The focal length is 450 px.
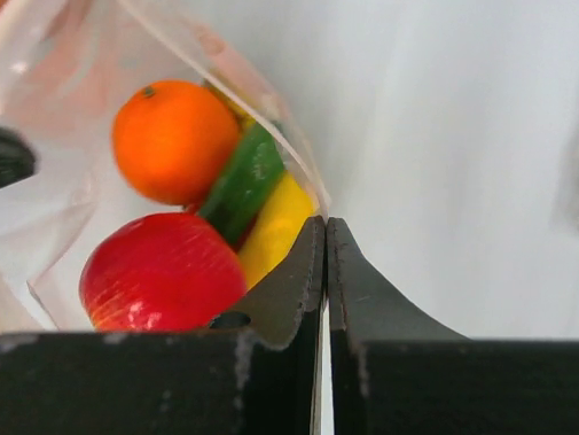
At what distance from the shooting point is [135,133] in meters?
0.256

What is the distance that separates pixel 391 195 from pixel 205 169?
168mm

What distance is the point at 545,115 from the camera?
360 mm

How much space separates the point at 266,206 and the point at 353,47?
0.633 feet

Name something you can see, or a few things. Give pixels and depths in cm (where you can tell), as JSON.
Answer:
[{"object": "fake food", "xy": [162, 272], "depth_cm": 21.1}, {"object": "zip-top bag", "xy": [80, 18]}]

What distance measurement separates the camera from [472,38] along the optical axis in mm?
373

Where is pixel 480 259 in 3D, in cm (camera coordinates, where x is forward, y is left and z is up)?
(35.6, -15.7, -3.5)

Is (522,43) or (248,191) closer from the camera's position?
(248,191)

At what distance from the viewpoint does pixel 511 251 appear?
1.160 feet

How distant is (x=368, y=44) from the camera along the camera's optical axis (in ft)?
1.255

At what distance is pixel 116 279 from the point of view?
0.210 m

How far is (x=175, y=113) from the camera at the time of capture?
0.259 metres

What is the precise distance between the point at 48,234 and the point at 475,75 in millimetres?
376

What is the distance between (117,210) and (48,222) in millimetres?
55

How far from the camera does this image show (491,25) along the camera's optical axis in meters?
0.372

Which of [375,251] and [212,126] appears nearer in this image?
[212,126]

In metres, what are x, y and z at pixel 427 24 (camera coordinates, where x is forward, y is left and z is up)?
(0.378, -0.118, 0.165)
